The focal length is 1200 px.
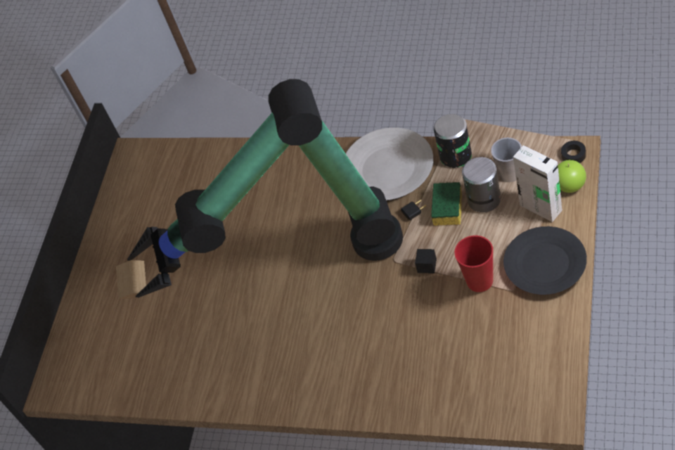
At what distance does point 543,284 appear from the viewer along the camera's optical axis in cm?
249.2

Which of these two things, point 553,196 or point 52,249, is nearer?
point 553,196

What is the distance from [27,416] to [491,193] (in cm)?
111.6

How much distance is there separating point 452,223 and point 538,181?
22.9 centimetres

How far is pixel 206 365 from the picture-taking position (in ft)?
8.39

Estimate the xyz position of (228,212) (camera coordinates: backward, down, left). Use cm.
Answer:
(-235.3, -2.4, 21.4)

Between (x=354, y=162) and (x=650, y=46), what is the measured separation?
1677 mm

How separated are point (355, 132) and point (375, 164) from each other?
4.341 ft

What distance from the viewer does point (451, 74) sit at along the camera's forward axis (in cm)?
416.2

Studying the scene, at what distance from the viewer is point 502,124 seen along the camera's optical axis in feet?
13.06

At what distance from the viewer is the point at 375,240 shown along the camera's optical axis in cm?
257.6

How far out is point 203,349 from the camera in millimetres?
2585

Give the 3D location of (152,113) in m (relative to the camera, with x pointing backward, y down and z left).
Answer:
(-3.694, -0.343, 0.570)

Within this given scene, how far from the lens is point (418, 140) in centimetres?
278.2

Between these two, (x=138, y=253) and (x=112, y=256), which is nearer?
(x=138, y=253)

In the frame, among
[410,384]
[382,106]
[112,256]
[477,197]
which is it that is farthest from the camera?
[382,106]

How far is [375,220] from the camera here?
2.52 m
